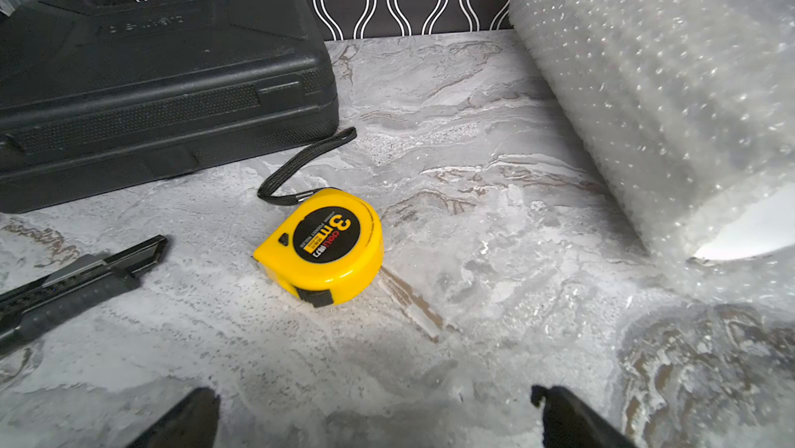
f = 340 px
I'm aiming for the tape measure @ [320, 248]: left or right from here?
Confirmed: left.
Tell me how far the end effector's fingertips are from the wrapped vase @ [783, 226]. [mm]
I'd put it at 201 millimeters.
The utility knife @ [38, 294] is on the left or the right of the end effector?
I'm going with left.
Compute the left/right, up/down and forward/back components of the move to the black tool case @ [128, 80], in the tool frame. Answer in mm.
Move the gripper 160 millimeters left, 68 millimeters up and 164 millimeters forward.
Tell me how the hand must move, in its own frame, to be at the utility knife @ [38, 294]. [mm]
Measured from the fingertips in the gripper's frame, the utility knife @ [38, 294] lies 181 millimeters left, 22 millimeters down and 79 millimeters forward.
